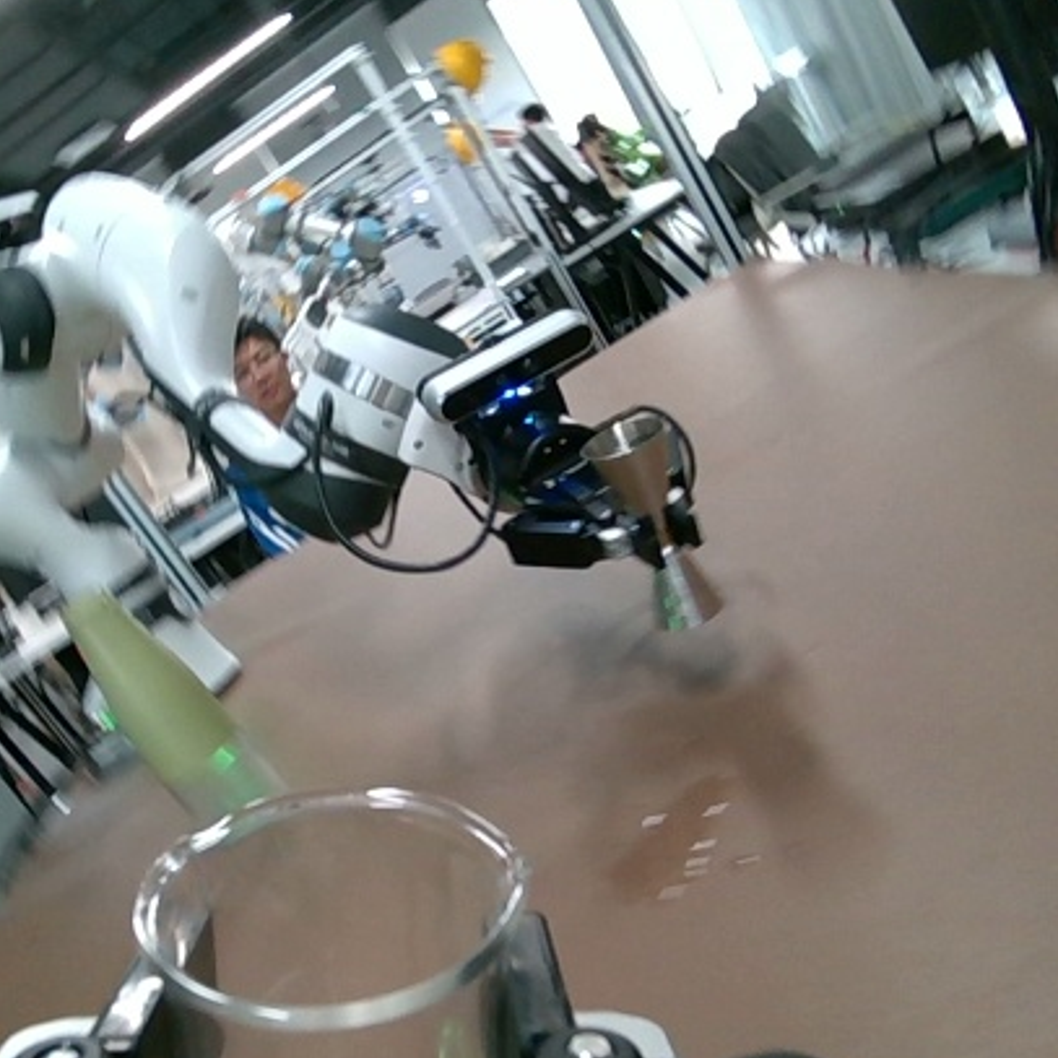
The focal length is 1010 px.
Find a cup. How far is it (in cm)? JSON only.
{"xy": [323, 937], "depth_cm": 16.3}
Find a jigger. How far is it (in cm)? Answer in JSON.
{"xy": [630, 445], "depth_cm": 55.1}
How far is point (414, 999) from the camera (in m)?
0.124
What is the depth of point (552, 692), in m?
0.725
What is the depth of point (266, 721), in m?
1.050
